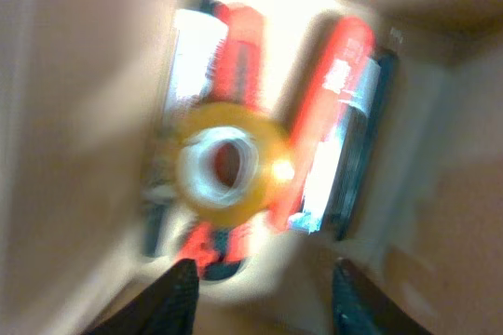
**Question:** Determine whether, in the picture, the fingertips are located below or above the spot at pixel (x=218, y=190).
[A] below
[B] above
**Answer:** A

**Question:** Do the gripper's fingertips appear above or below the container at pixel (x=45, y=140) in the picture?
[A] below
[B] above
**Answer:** A

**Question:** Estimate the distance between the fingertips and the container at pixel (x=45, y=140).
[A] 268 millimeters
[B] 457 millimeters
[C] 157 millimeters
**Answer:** C

